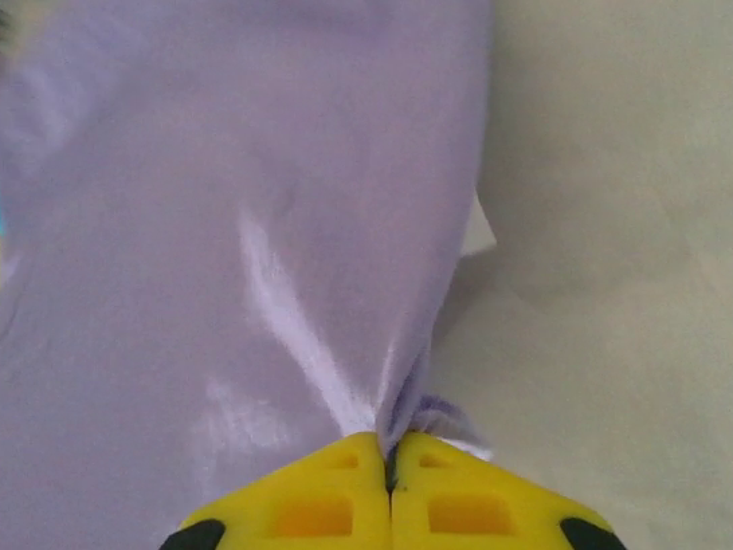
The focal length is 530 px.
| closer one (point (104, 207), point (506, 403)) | Point (506, 403) |
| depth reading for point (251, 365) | 336 mm |
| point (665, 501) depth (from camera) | 257 mm |
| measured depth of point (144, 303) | 391 mm |
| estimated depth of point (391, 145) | 300 mm |
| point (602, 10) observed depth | 315 mm |
